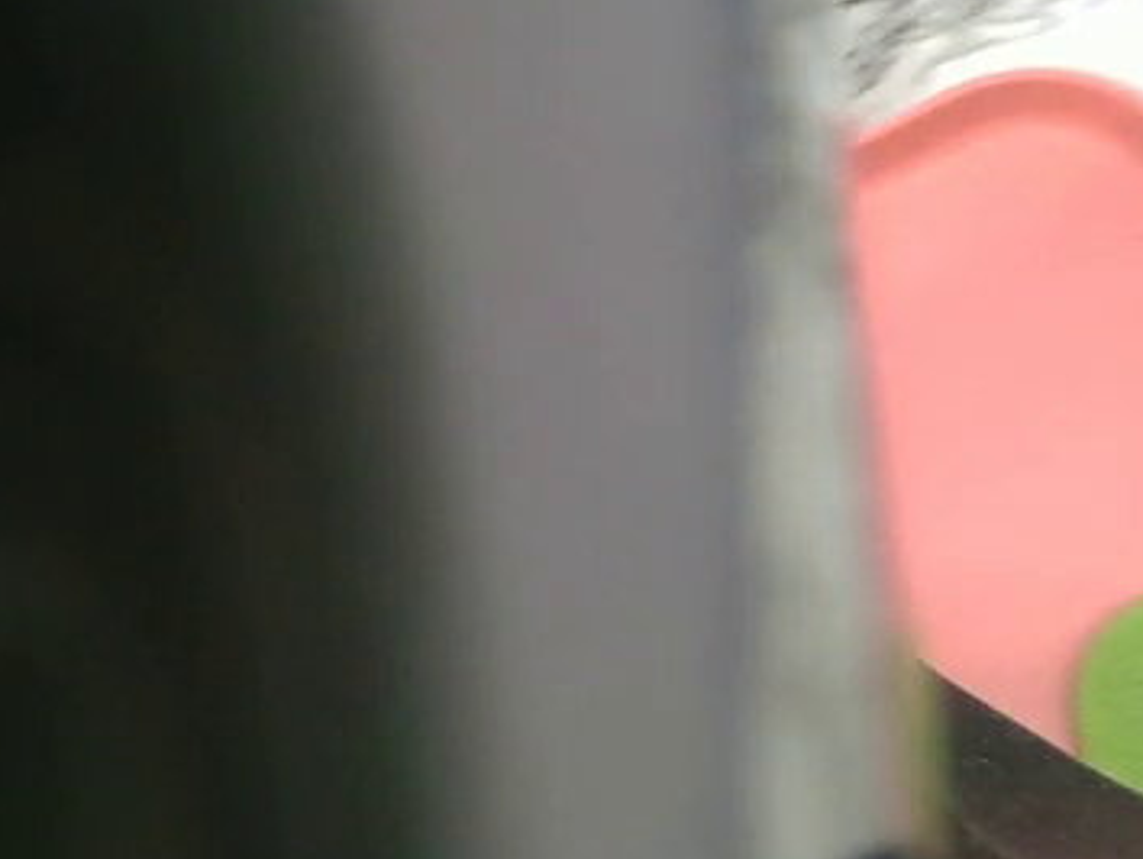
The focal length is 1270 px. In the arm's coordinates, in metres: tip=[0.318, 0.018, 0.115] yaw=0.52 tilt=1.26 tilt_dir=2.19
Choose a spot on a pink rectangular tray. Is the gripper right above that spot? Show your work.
Pink rectangular tray: pixel (1122, 418)
Going straight down, the gripper lands at: (786, 721)
Gap right in the image ~ 0.067 m
Gap up in the image ~ 0.053 m
Image right, in the arm's axes = (cos(yaw), sin(yaw)) = (cos(0.52), sin(0.52)) = (0.868, 0.497)
Image up, in the arm's axes = (-sin(yaw), cos(yaw)) = (-0.497, 0.868)
Move = gap right * image right + gap up * image up = 0.067 * (0.868, 0.497) + 0.053 * (-0.497, 0.868) = (0.032, 0.079) m
Target = tip + move = (0.318, 0.018) + (0.032, 0.079) = (0.350, 0.097) m
Distance to move = sqrt(0.032**2 + 0.079**2) = 0.085 m
Lined up (within 0.02 m)? 0.085 >= 0.02, so no
